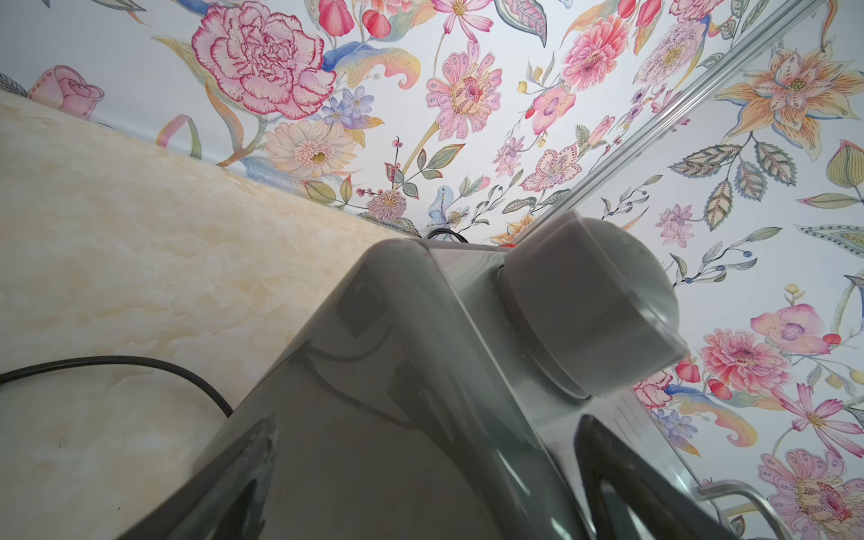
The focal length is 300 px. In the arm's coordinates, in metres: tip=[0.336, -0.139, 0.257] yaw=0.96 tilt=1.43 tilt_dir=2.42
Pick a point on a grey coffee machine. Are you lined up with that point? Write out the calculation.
Grey coffee machine: pixel (406, 428)
Spot straight below the gripper: (428, 434)
Gap right in the image ≈ -0.006 m
Gap up in the image ≈ 0.002 m
Image right, in the arm's axes = (cos(yaw), sin(yaw)) = (cos(0.96), sin(0.96)) = (0.574, 0.819)
Image up, in the arm's axes = (-sin(yaw), cos(yaw)) = (-0.819, 0.574)
Move = gap right × image right + gap up × image up = -0.006 × (0.574, 0.819) + 0.002 × (-0.819, 0.574) = (-0.005, -0.004) m
Goal = tip + move = (0.336, -0.139) + (-0.005, -0.004) = (0.331, -0.143) m
Length of the move = √((-0.005)² + (-0.004)²) = 0.006 m
Lined up (within 0.02 m)? 0.006 < 0.02, so yes
